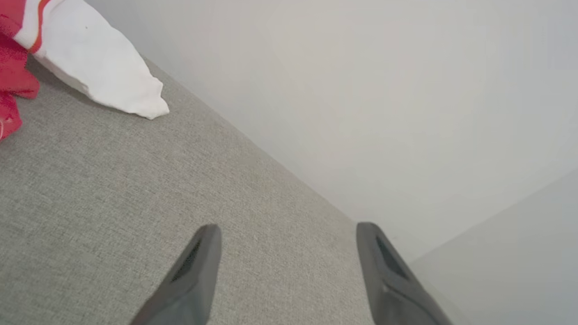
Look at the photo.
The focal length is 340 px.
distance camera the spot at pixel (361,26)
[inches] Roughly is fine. ~19 in
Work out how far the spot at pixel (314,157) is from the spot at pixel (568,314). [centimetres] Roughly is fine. ~96 cm
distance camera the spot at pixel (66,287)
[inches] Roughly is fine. ~6 in
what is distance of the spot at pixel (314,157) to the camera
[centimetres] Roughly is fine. ~64 cm
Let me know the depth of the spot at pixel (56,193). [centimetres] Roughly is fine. ~19 cm
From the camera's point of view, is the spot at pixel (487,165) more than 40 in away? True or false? False
